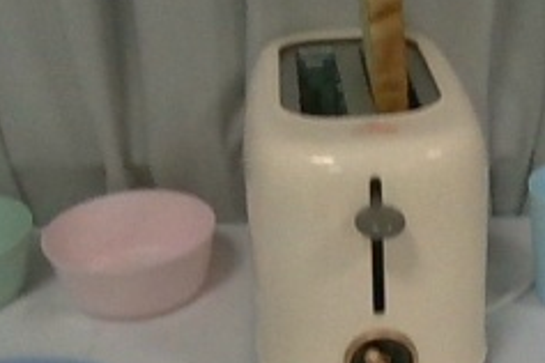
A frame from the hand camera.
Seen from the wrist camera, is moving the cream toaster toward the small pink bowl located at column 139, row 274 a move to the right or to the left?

left

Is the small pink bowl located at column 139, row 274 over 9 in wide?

no

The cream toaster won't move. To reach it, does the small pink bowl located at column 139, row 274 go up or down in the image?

up

